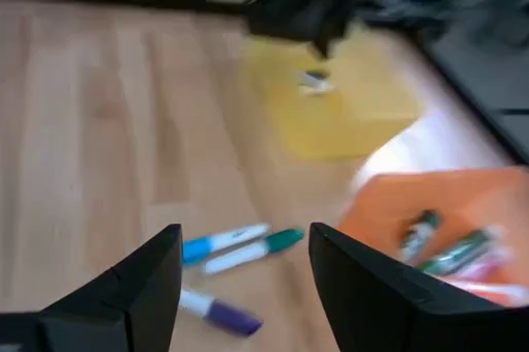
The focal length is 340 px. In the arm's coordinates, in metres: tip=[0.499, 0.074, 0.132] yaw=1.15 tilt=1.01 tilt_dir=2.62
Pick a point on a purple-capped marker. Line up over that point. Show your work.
Purple-capped marker: at (228, 317)
Where the gripper would land: (200, 339)
Offset right in the image ≈ 0.017 m
Offset up in the image ≈ 0.013 m
Image right, in the arm's axes = (cos(yaw), sin(yaw)) = (cos(1.15), sin(1.15)) = (0.408, 0.913)
Image up, in the arm's axes = (-sin(yaw), cos(yaw)) = (-0.913, 0.408)
Move = offset right · image right + offset up · image up = 0.017 · (0.408, 0.913) + 0.013 · (-0.913, 0.408) = (-0.005, 0.021) m
Target = tip + move = (0.499, 0.074) + (-0.005, 0.021) = (0.494, 0.095) m
Length of the move = √((-0.005)² + 0.021²) = 0.022 m
Already lined up (within 0.02 m)? 0.022 ≥ 0.02, so no
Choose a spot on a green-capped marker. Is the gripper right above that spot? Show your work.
Green-capped marker: at (281, 239)
Where the gripper would land: (200, 339)
Offset right in the image ≈ 0.060 m
Offset up in the image ≈ 0.074 m
Image right, in the arm's axes = (cos(yaw), sin(yaw)) = (cos(1.15), sin(1.15)) = (0.408, 0.913)
Image up, in the arm's axes = (-sin(yaw), cos(yaw)) = (-0.913, 0.408)
Move = offset right · image right + offset up · image up = 0.060 · (0.408, 0.913) + 0.074 · (-0.913, 0.408) = (-0.043, 0.085) m
Target = tip + move = (0.499, 0.074) + (-0.043, 0.085) = (0.456, 0.159) m
Length of the move = √((-0.043)² + 0.085²) = 0.095 m
Lined up (within 0.02 m)? 0.095 ≥ 0.02, so no
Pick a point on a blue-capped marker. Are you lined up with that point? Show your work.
Blue-capped marker: at (200, 246)
Where the gripper would land: (200, 339)
Offset right in the image ≈ -0.004 m
Offset up in the image ≈ 0.060 m
Image right, in the arm's axes = (cos(yaw), sin(yaw)) = (cos(1.15), sin(1.15)) = (0.408, 0.913)
Image up, in the arm's axes = (-sin(yaw), cos(yaw)) = (-0.913, 0.408)
Move = offset right · image right + offset up · image up = -0.004 · (0.408, 0.913) + 0.060 · (-0.913, 0.408) = (-0.056, 0.021) m
Target = tip + move = (0.499, 0.074) + (-0.056, 0.021) = (0.443, 0.095) m
Length of the move = √((-0.056)² + 0.021²) = 0.060 m
Lined up (within 0.02 m)? 0.060 ≥ 0.02, so no
